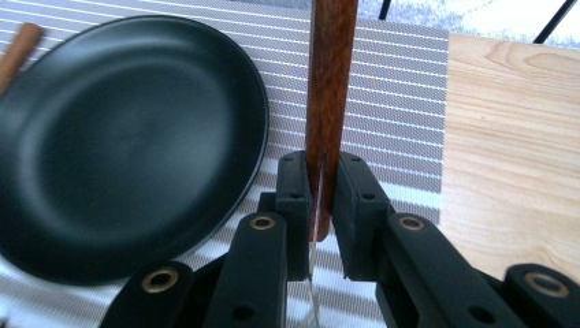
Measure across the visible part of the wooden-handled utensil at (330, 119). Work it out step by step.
True span ≈ 1.0 cm
Endpoints: (307, 118), (343, 120)
Span in pixels = √((343 - 307)² + (120 - 118)²) = 36 px
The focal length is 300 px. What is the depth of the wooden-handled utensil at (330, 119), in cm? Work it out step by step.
Distance = focal length · true span / span in pixels = 300 · 1.0 / 36 = 8.3 cm
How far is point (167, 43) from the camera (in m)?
0.25
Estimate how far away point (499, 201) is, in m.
0.20
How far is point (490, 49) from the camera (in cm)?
24.8
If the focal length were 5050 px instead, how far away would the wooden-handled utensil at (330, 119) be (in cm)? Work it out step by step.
Distance = focal length · true span / span in pixels = 5050 · 1.0 / 36 = 140.3 cm
